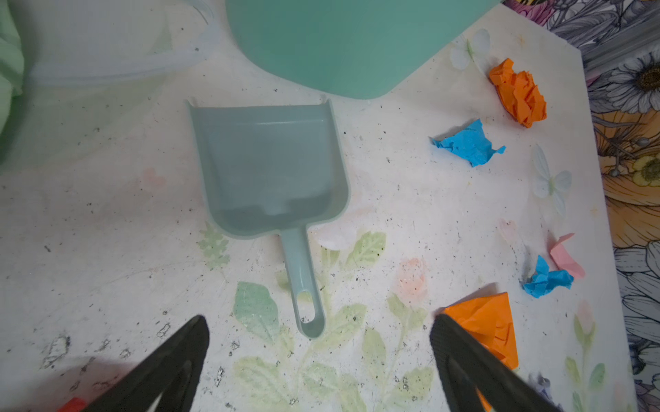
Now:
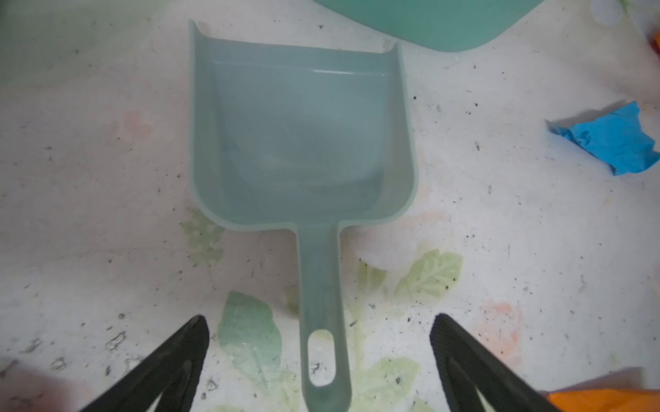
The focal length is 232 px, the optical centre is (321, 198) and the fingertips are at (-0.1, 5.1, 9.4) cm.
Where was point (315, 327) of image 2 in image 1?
[300, 290]
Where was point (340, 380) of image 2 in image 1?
[319, 320]
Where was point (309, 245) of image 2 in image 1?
[289, 242]
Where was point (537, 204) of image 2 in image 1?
[428, 192]
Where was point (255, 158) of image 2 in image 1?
[244, 189]
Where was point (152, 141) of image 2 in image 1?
[167, 188]
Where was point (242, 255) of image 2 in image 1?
[243, 256]
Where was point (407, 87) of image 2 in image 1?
[338, 126]
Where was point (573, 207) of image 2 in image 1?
[449, 191]
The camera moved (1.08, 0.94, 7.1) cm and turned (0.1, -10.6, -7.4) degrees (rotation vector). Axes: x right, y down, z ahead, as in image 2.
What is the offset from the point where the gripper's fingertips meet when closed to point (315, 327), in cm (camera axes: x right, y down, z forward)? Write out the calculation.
Same point in image 1: (300, 290)
Lens distortion: small
With the camera's turn undone = (300, 290) rotated by (-0.1, 10.6, 7.4) degrees = (331, 289)
Shift in y = 289 - 327 = -38 px
Pixels from centre = 289 - 198 = 91 px
Depth = (focal length * move down - pixels from centre * move ahead) / shift = (232 * 0.94 - 91 * 7.1) / (-38) = (218.08 - 646.1) / (-38) = -428.02 / (-38) = 11.3 cm
Right of the camera ≈ -0.3 cm
Down from the camera ≈ 5.9 cm
Offset = (right, down, depth) - fingertips = (-0.3, 5.9, 11.3) - (-0.1, 5.1, 9.4) = (-0.2, 0.8, 1.9) cm
Between the fingers? maybe
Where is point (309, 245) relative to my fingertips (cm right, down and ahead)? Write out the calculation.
Same point in image 1: (289, 242)
Lens distortion: small
With the camera's turn undone = (289, 242) rotated by (-0.1, 10.6, 7.4) degrees = (327, 240)
Shift in x = 327 - 309 = 18 px
Pixels from centre = 327 - 321 = 6 px
Depth = (focal length * move right - pixels from centre * move ahead) / shift = (232 * 1.08 - 6 * 7.1) / 18 = (250.56 - 42.6) / 18 = 207.96 / 18 = 11.6 cm
Right of the camera = (x - centre x) * depth / focal length = (309 - 321) * 11.6 / 232 = -0.6 cm
Down from the camera = (y - centre y) * depth / focal length = (245 - 198) * 11.6 / 232 = 2.3 cm
Offset = (right, down, depth) - fingertips = (-0.6, 2.3, 11.6) - (-0.1, 5.1, 9.4) = (-0.5, -2.8, 2.2) cm
Between the fingers? no
